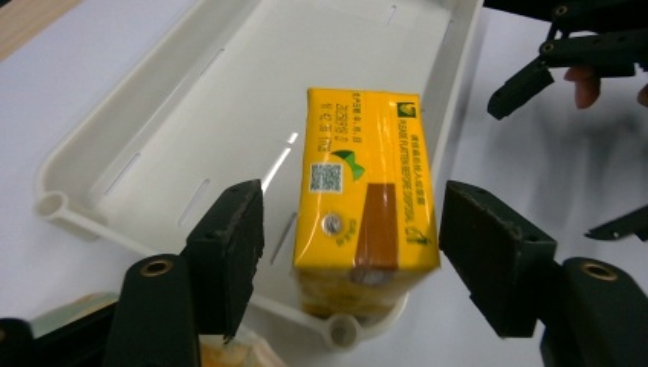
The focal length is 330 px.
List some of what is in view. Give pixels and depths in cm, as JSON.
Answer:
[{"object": "tray", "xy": [153, 130], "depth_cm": 23.8}, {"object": "yellow carton", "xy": [367, 207], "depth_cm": 9.5}]

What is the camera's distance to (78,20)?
299 millimetres

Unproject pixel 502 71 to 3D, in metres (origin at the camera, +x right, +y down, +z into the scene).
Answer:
(0.152, -0.095, 0.279)

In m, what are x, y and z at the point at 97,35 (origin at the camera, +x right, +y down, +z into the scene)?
(-0.199, -0.130, 0.289)

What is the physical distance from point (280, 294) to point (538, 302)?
0.460 ft

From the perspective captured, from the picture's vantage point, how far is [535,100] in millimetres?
263

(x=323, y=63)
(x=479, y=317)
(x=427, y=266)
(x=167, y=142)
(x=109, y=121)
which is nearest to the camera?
(x=427, y=266)

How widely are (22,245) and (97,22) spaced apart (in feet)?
0.69

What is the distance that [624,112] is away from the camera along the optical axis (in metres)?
0.26

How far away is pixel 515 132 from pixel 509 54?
88 mm

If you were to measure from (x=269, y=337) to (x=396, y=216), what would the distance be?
120 mm

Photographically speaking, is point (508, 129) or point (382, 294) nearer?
point (382, 294)

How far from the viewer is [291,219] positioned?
0.21 metres

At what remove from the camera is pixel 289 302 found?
0.607ft

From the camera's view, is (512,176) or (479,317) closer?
(479,317)

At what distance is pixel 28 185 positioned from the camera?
0.712 ft

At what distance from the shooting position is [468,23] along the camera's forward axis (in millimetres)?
246

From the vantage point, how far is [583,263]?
0.07 m
